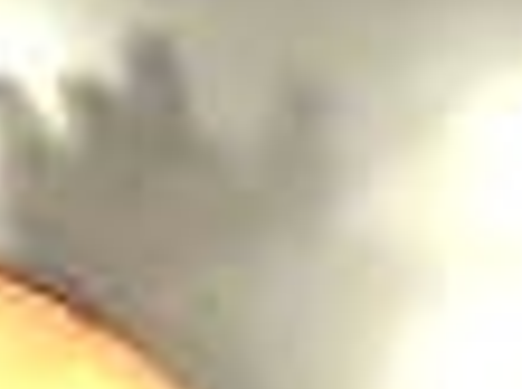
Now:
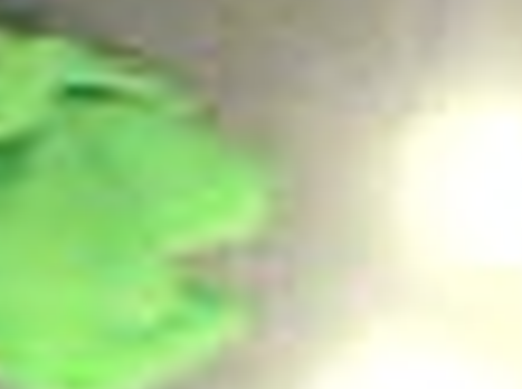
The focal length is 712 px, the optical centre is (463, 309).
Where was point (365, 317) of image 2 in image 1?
out of view
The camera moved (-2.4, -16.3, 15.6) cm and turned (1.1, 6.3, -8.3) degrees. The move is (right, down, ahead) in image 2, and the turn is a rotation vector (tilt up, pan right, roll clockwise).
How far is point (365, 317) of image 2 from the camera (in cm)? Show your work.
Match in image 1: out of view, so can't triangulate
Estimated depth ≈ 11.6 cm
